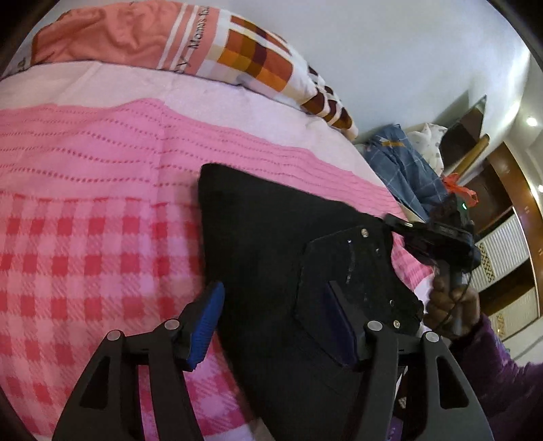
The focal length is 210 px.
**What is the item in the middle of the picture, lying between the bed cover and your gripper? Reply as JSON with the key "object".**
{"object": "dark garment"}

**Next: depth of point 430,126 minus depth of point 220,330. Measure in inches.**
About 28.5 inches

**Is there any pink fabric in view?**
Yes, there is pink patterned fabric in view.

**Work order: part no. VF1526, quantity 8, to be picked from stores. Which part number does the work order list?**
Part no. VF1526

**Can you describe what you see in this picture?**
A dark garment is spread out on a bed with a pink patterned cover, with dark gripper jaws at the bottom of the view, another gripper-like device at the right, and more fabric in the background.

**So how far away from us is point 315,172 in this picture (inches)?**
About 12.8 inches

